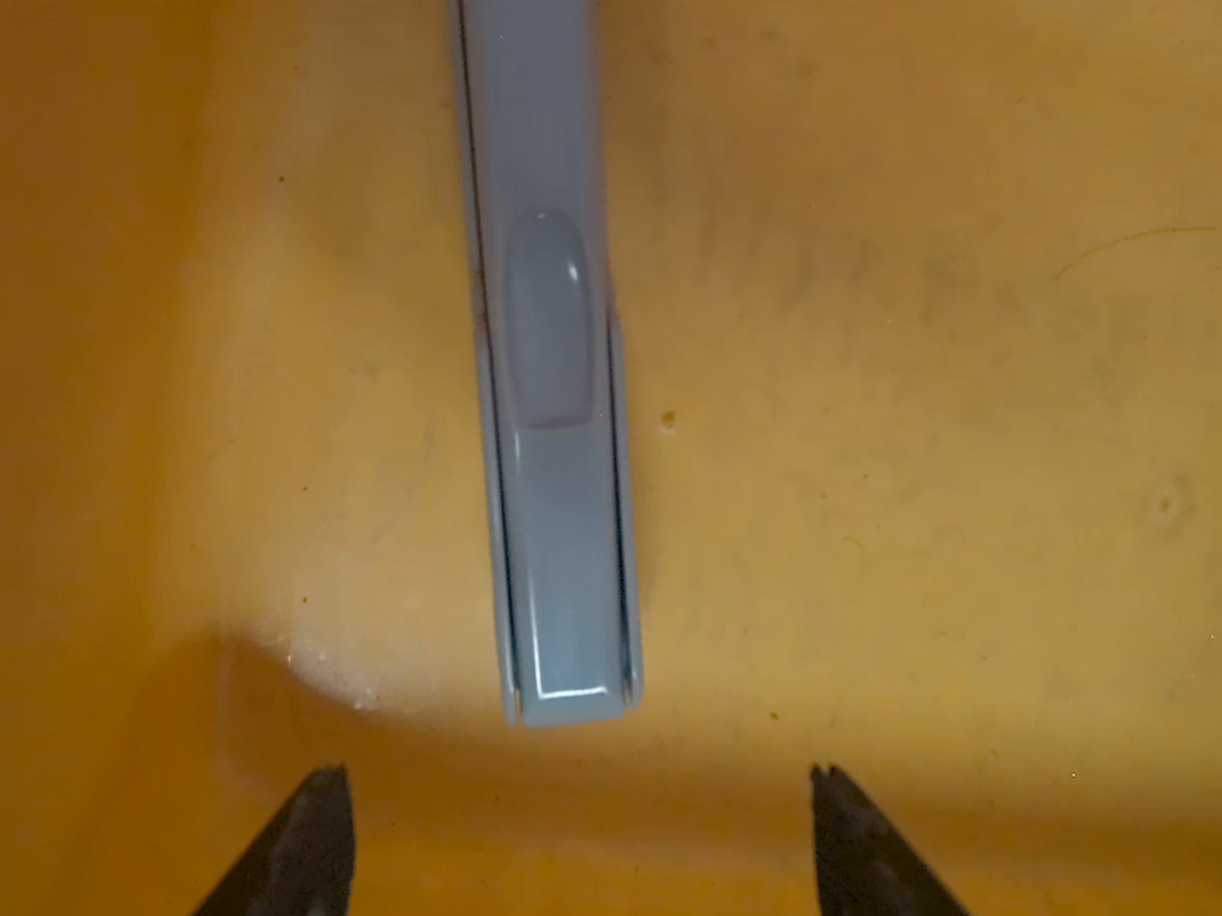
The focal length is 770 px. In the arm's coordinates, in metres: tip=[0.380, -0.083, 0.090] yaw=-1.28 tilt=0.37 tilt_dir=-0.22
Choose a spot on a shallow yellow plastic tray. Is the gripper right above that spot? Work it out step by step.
Shallow yellow plastic tray: at (1133, 46)
Where the gripper would land: (519, 631)
Error right in the picture ~ 0.145 m
Error up in the picture ~ 0.109 m
Picture right, in the arm's axes = (cos(yaw), sin(yaw)) = (cos(-1.28), sin(-1.28)) = (0.287, -0.958)
Picture up, in the arm's axes = (-sin(yaw), cos(yaw)) = (0.958, 0.287)
Move = error right * picture right + error up * picture up = 0.145 * (0.287, -0.958) + 0.109 * (0.958, 0.287) = (0.146, -0.108) m
New position = tip + move = (0.380, -0.083) + (0.146, -0.108) = (0.526, -0.191) m
Distance to move = sqrt(0.146**2 + (-0.108)**2) = 0.182 m
Lined up (within 0.02 m)? 0.182 >= 0.02, so no
